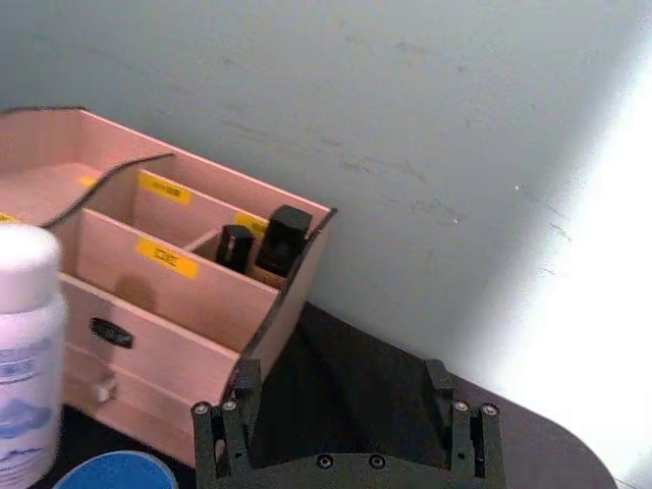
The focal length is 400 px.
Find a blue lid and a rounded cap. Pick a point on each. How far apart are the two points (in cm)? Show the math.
Blue lid: pixel (116, 469), depth ≈ 19.6 cm
Rounded cap: pixel (31, 250), depth ≈ 16.6 cm
Gap in the image plane ≈ 11.0 cm
Depth gap = 19.6 − 16.6 = 3.0 cm
Total distance = √(gap in the image plane² + depth gap²) = √(11.0² + 3.0²) = 11.4 cm
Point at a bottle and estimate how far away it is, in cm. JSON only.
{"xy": [33, 303], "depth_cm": 17.2}
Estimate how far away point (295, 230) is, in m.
0.278
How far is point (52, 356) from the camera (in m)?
0.190
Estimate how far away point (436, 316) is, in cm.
44.2
